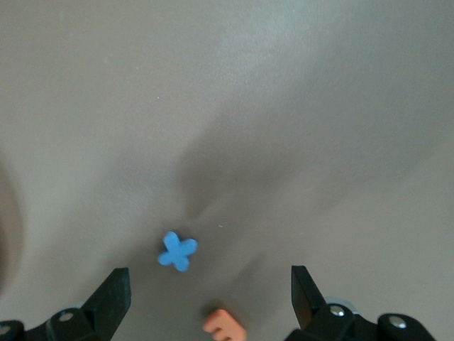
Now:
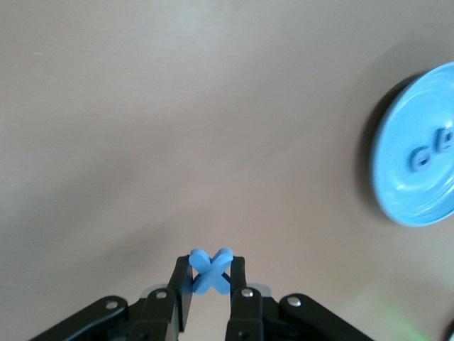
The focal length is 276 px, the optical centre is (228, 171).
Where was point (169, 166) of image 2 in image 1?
[379, 41]
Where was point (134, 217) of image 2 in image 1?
[338, 124]
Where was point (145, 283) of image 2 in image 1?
[359, 220]
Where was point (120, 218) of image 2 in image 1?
[321, 127]
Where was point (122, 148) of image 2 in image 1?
[314, 26]
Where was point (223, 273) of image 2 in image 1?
moved
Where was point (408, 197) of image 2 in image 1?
out of view
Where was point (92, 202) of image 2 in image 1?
[285, 109]
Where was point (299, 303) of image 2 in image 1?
on the gripper
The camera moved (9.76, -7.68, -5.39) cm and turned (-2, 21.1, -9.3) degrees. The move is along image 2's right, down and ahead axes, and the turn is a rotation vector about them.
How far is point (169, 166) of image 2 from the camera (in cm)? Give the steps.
Match in image 1: (379, 41)
Lens distortion: small
Corrected for the turn = (379, 41) rotated by (2, -21.1, 9.3) degrees = (283, 62)
Shift in x = 283 - 169 = 114 px
Pixels from centre = 283 - 228 = 55 px
Depth = (focal length * move right - pixels from centre * move ahead) / shift = (276 * 9.76 - 55 * (-5.39)) / 114 = (2693.76 - (-296.45)) / 114 = 2990.21 / 114 = 26.2 cm
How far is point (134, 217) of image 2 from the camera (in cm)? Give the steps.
Match in image 1: (338, 124)
Lens distortion: small
Corrected for the turn = (338, 124) rotated by (2, -21.1, 9.3) degrees = (238, 127)
Shift in x = 238 - 134 = 104 px
Pixels from centre = 238 - 228 = 10 px
Depth = (focal length * move right - pixels from centre * move ahead) / shift = (276 * 9.76 - 10 * (-5.39)) / 104 = (2693.76 - (-53.9)) / 104 = 2747.66 / 104 = 26.4 cm
